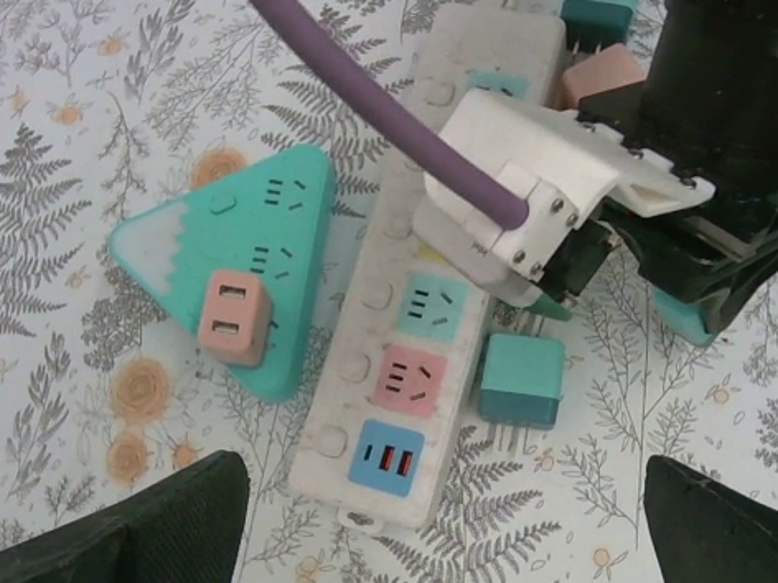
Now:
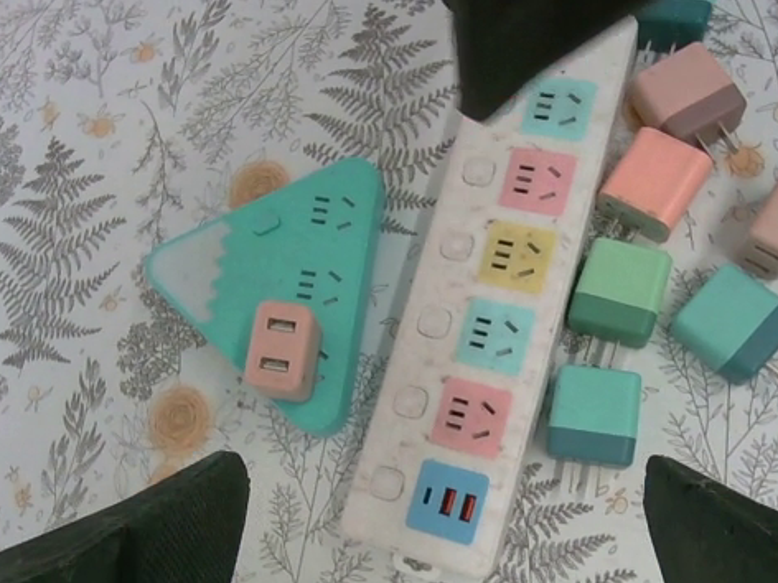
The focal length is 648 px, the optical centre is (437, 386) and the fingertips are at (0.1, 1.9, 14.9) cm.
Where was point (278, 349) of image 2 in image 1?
[229, 314]
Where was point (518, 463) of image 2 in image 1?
[451, 422]
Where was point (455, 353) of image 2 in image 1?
[396, 322]
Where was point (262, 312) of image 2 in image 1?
[215, 279]
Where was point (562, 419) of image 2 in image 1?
[492, 382]
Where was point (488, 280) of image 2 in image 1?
[427, 256]
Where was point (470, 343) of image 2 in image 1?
[409, 313]
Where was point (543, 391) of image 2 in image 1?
[476, 357]
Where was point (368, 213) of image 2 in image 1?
[318, 195]
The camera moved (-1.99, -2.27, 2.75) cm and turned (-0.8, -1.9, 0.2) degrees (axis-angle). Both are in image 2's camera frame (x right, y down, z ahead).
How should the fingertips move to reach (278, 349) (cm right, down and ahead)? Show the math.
Match in image 1: (229, 314)
Lens distortion: small
With the camera's turn undone = (229, 314) rotated by (0.8, 1.9, -0.2) degrees = (252, 306)
Parallax in y = 306 − 349 = -43 px
Pixels from centre = 306 − 386 = -80 px
Depth = (focal length × move down − pixels from centre × move ahead) ÷ parallax = (648 × (-2.27) − (-80) × 2.75) ÷ (-43) = (-1470.96 − (-220)) ÷ (-43) = -1250.96 ÷ (-43) = 29.1 cm
Right of the camera = (x − centre x) × depth ÷ focal length = (278 − 437) × 29.1 ÷ 648 = -7.1 cm
Down from the camera = (y − centre y) × depth ÷ focal length = (349 − 386) × 29.1 ÷ 648 = -1.7 cm
Offset = (right, down, depth) − fingertips = (-7.1, -1.7, 29.1) − (0.1, 1.9, 14.9) = (-7.2, -3.6, 14.2) cm
Between the fingers? no
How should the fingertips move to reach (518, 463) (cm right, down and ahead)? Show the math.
Match in image 1: (451, 422)
Lens distortion: small
With the camera's turn undone = (451, 422) rotated by (0.8, 1.9, -0.2) degrees = (473, 413)
Parallax in y = 413 − 463 = -50 px
Pixels from centre = 413 − 386 = 27 px
Depth = (focal length × move down − pixels from centre × move ahead) ÷ parallax = (648 × (-2.27) − 27 × 2.75) ÷ (-50) = (-1470.96 − 74.25) ÷ (-50) = -1545.21 ÷ (-50) = 30.9 cm
Right of the camera = (x − centre x) × depth ÷ focal length = (518 − 437) × 30.9 ÷ 648 = 3.9 cm
Down from the camera = (y − centre y) × depth ÷ focal length = (463 − 386) × 30.9 ÷ 648 = 3.7 cm
Offset = (right, down, depth) − fingertips = (3.9, 3.7, 30.9) − (0.1, 1.9, 14.9) = (3.8, 1.8, 16.0) cm
Between the fingers? no
